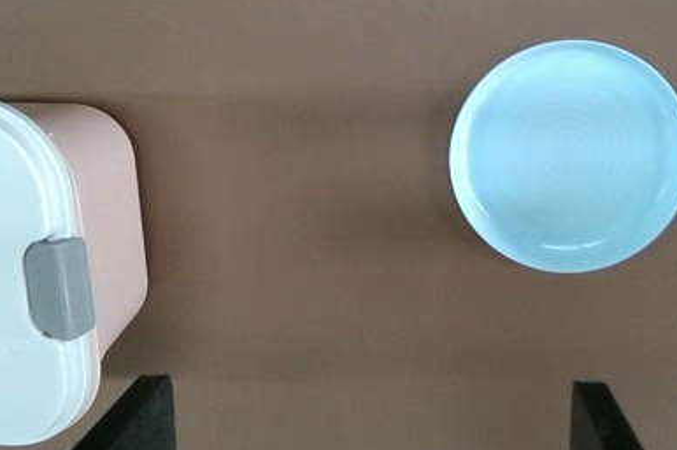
Query: Right or left: which way to slide the gripper toward the pale blue plate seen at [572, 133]?
Result: Right
Query: Give the vertical distance between the gripper's pointing direction and the pale blue plate in the hand-mounted camera view. (in cm)
Result: Up 2.9 cm
Query: What advance is still needed to bring the fingertips level with the pale blue plate in cm?
Result: 37.3 cm
